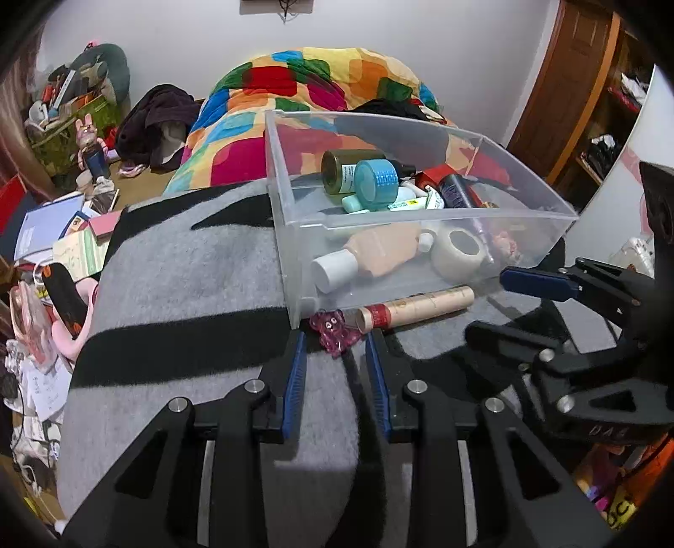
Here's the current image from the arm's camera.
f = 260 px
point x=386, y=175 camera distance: 17.3 cm
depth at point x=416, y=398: 7.1 cm
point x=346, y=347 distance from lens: 13.7 cm
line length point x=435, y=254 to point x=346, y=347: 6.9 cm
